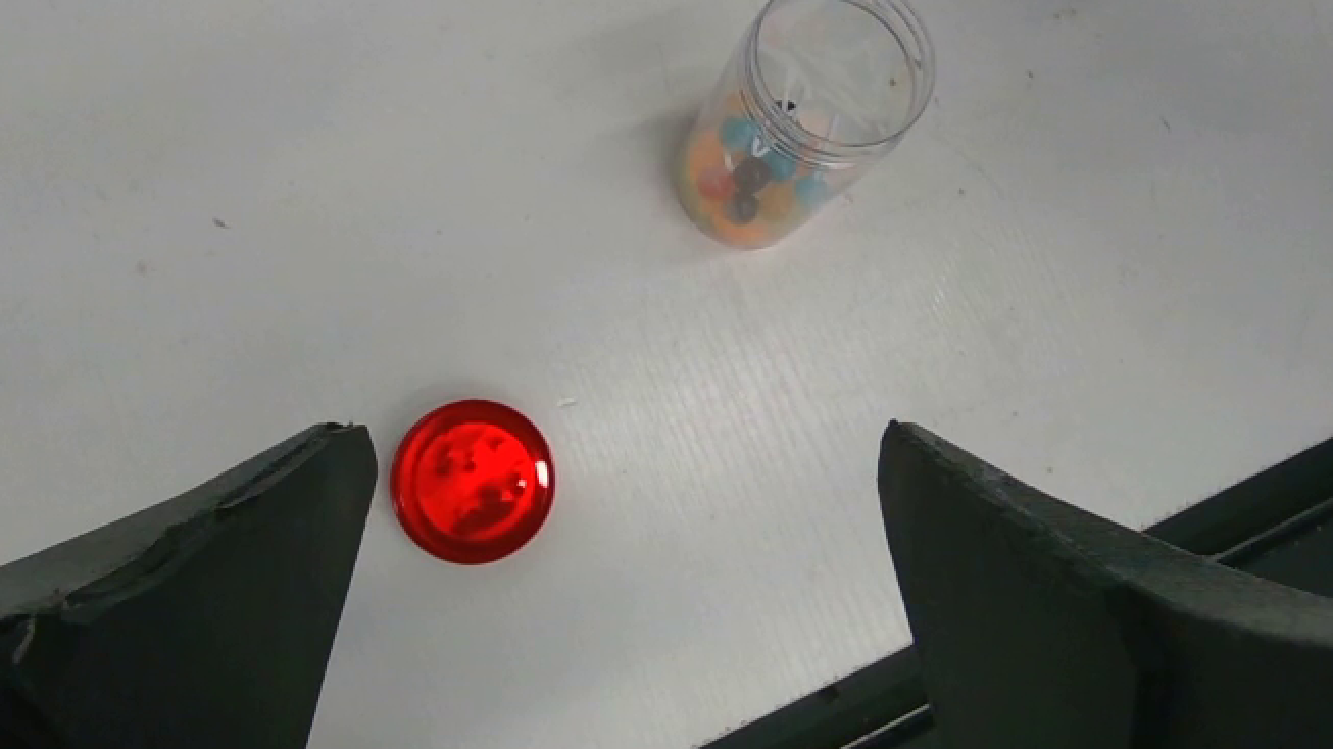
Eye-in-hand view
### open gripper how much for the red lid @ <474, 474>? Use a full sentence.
From the image, the width of the red lid @ <474, 474> is estimated at 6.3 cm.

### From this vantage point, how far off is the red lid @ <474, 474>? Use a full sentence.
The z-distance from the camera to the red lid @ <474, 474> is 35.7 cm.

